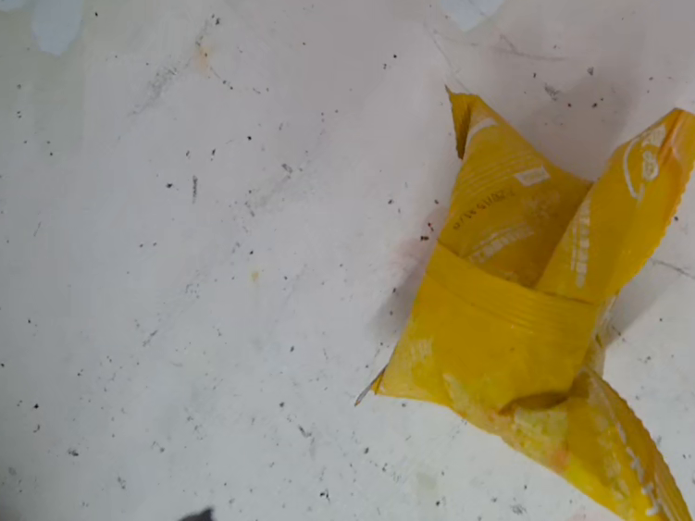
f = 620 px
What's the depth to the surface at (95, 82), in millimeters?
351 millimetres.

What's the as-the-crow-flies distance from the surface at (98, 438) to the surface at (588, 131), in millimeters?
Roughly 267 millimetres in a straight line.

Who is nearer to the camera, the surface at (588, 131) or the surface at (98, 438)?
It's the surface at (588, 131).

what is distance of the surface at (493, 45) to the camera
In millimeters, please.
Somewhere near 246 millimetres.

